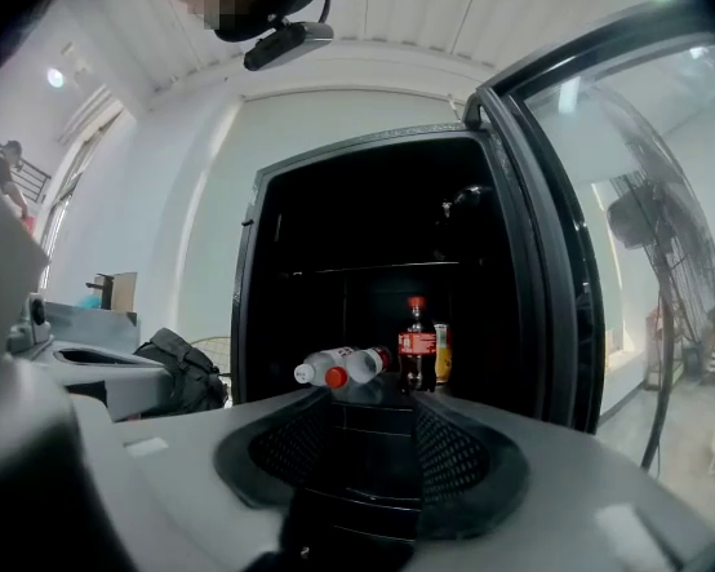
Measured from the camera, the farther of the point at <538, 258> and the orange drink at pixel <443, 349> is the orange drink at pixel <443, 349>.
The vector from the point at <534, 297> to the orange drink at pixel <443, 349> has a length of 0.205 m.
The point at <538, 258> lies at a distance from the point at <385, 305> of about 0.378 m.
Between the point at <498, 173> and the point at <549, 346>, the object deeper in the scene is the point at <498, 173>.
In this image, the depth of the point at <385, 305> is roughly 0.498 m.
